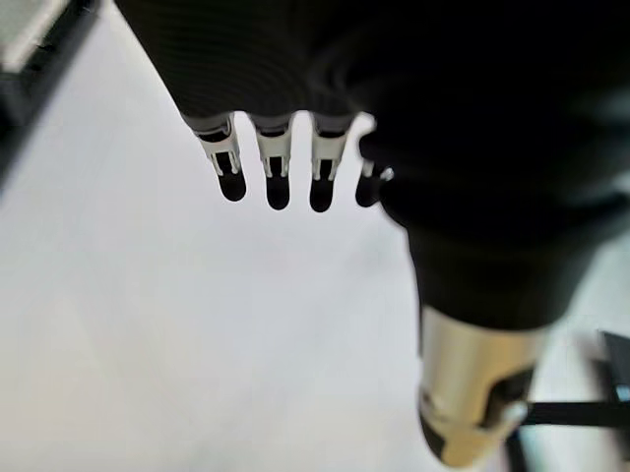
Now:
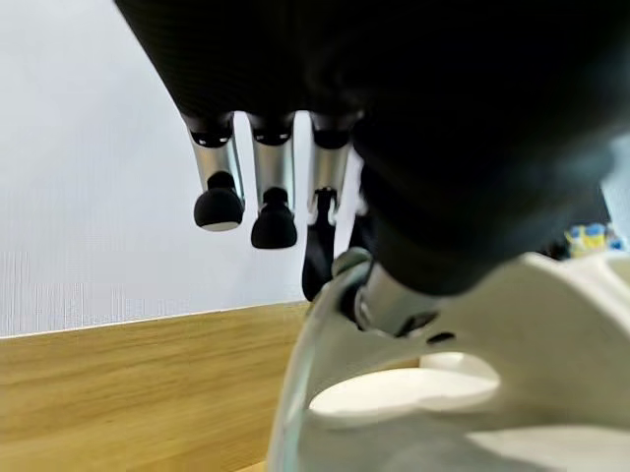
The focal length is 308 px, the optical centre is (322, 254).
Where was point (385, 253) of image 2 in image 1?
on the gripper
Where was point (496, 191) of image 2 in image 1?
on the gripper
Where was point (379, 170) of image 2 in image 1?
on the gripper
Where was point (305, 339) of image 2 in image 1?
out of view
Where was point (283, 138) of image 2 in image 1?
on the gripper
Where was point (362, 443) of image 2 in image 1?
out of view
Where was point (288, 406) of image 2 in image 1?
out of view
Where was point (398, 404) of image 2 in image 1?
out of view
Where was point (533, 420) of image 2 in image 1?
out of view
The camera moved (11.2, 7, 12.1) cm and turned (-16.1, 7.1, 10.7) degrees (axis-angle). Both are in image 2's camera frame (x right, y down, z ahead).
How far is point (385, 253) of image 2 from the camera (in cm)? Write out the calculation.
In image 1: it moves with the camera, so can't triangulate
Depth: about 6.8 cm
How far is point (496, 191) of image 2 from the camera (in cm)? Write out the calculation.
In image 1: it moves with the camera, so can't triangulate
Depth: about 4.9 cm
